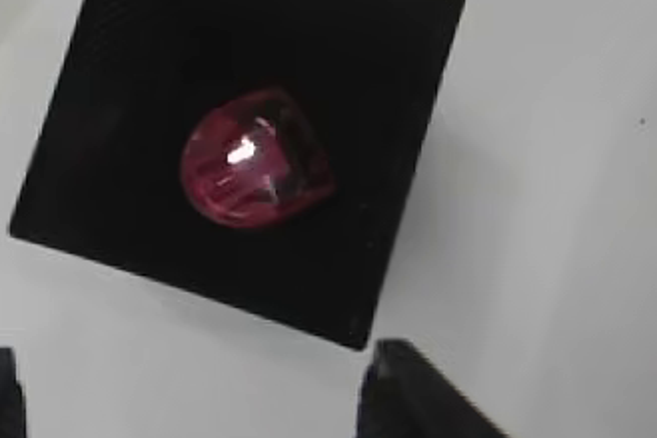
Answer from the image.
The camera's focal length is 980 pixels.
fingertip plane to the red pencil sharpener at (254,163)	12.0 centimeters.
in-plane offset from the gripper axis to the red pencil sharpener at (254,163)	2.0 centimeters to the right, then 2.6 centimeters down.
